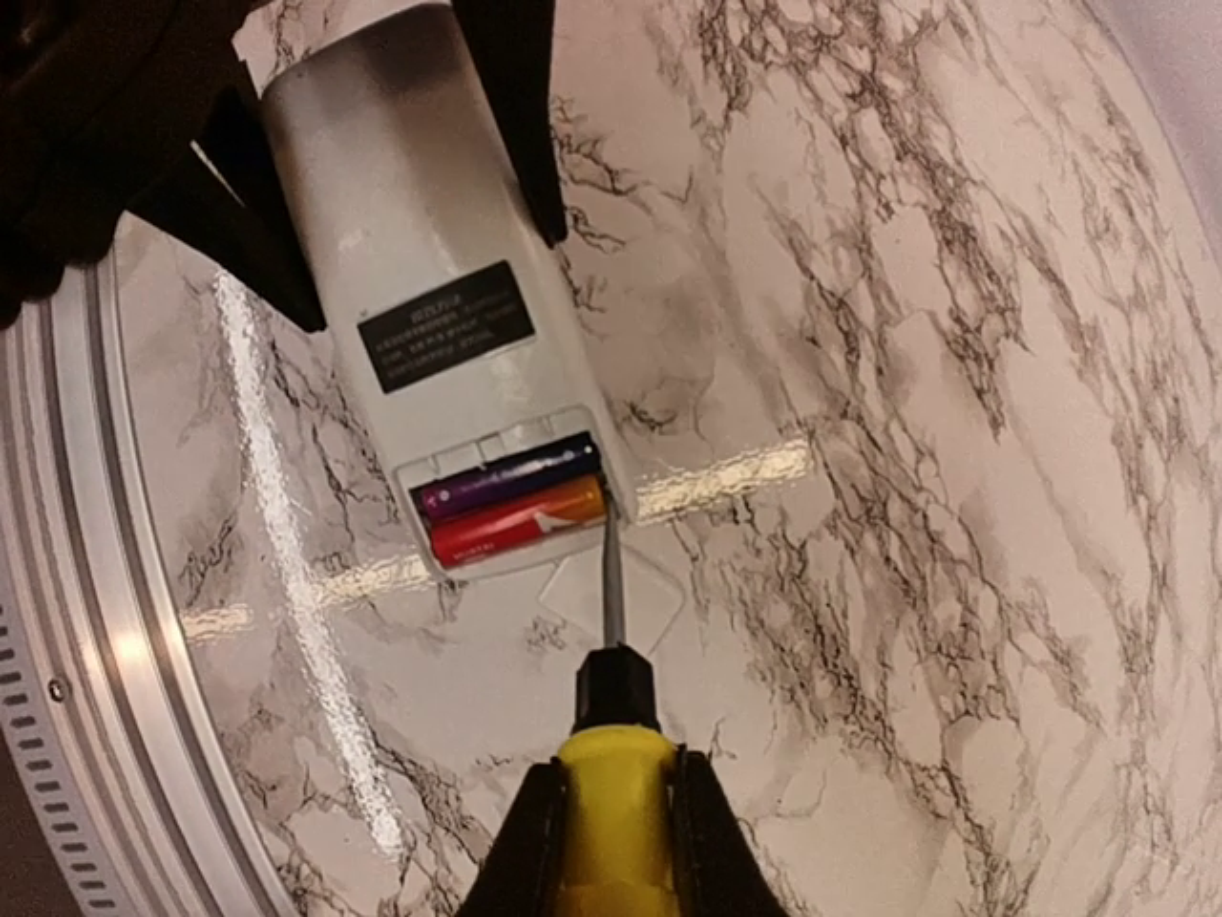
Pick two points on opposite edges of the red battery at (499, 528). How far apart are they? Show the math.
Real span ≈ 4.2 cm
Endpoints: (435, 549), (602, 495)
Span in pixels = √((602 - 435)² + (549 - 495)²) = 176 px
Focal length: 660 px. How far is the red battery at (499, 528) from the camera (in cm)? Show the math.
Distance from the camera = focal length × real span / span in pixels = 660 × 4.2 / 176 = 15.8 cm
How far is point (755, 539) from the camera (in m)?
0.265
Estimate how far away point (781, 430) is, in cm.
27.0
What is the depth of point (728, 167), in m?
0.279
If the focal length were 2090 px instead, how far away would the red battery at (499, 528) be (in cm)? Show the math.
Distance from the camera = focal length × real span / span in pixels = 2090 × 4.2 / 176 = 49.9 cm
